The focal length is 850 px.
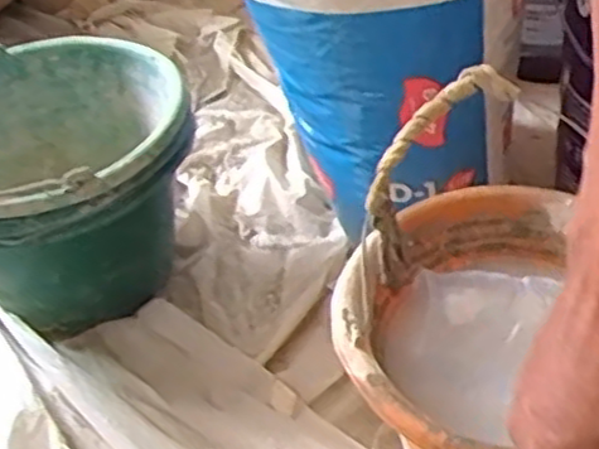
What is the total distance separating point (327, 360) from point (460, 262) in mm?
158

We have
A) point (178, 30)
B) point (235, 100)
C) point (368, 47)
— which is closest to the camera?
point (368, 47)

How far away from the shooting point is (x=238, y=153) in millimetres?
1005

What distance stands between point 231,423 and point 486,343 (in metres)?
0.249

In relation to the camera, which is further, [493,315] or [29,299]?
[29,299]

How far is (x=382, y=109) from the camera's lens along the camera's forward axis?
2.250 feet

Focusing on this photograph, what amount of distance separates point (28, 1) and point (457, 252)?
89.8cm

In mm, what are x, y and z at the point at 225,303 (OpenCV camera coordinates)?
(-71, 76, 823)

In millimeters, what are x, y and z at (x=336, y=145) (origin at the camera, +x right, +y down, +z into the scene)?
(33, -70, 752)

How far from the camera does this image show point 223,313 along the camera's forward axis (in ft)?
2.668

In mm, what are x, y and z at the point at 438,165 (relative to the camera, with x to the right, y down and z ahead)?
(119, -50, 721)

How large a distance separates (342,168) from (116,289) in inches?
9.24

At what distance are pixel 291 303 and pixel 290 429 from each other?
15.5 cm

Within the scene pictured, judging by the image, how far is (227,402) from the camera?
0.724m

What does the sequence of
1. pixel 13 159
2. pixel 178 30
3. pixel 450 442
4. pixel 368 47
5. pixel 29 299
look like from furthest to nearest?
pixel 178 30, pixel 13 159, pixel 29 299, pixel 368 47, pixel 450 442

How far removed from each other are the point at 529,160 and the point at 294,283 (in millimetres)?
320

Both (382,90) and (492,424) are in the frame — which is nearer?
(492,424)

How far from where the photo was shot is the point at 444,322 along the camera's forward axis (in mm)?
570

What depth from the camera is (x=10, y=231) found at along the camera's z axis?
2.182 ft

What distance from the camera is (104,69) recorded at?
0.857 m

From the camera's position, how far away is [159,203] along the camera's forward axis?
2.403 ft

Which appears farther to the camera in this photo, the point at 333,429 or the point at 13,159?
the point at 13,159

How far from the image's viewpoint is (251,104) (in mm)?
1096
